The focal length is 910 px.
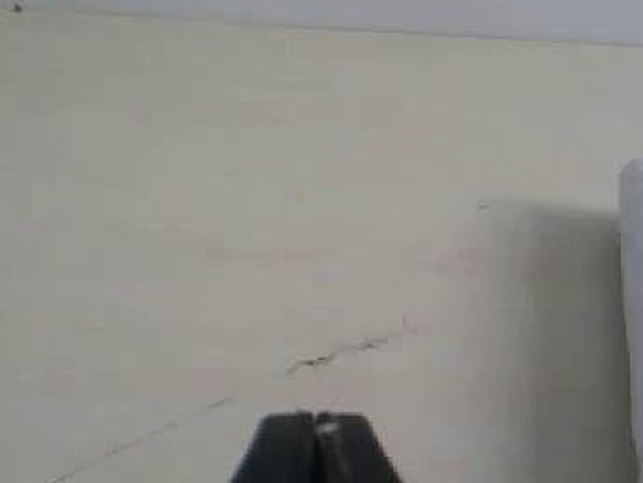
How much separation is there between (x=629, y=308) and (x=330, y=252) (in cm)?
13.9

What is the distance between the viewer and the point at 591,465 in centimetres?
34.9

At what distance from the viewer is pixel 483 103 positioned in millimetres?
584

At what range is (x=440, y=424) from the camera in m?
0.359

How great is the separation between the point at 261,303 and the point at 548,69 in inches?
12.61

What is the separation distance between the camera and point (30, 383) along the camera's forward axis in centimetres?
36.4

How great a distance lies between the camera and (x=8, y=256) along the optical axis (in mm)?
427

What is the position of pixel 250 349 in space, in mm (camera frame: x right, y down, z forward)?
(-30, 46, 387)

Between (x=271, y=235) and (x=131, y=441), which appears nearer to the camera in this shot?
(x=131, y=441)

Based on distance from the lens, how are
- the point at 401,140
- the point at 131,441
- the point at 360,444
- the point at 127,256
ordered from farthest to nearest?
1. the point at 401,140
2. the point at 127,256
3. the point at 131,441
4. the point at 360,444

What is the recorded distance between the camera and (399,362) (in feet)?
1.267

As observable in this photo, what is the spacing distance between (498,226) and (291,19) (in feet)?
0.886

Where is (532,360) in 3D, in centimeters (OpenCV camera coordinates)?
(9.0, 5.1, 39.3)

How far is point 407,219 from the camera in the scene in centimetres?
47.4

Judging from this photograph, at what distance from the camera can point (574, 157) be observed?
53.6 centimetres

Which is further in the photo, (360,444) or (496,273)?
(496,273)

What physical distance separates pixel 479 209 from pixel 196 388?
19.3 centimetres

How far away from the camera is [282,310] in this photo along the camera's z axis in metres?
0.408

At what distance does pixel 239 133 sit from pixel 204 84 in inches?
2.55

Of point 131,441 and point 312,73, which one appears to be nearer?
point 131,441

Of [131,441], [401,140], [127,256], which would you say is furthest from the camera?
[401,140]

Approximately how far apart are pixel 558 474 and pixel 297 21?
0.418 m

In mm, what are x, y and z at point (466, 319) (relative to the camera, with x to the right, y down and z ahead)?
(65, 35, 411)
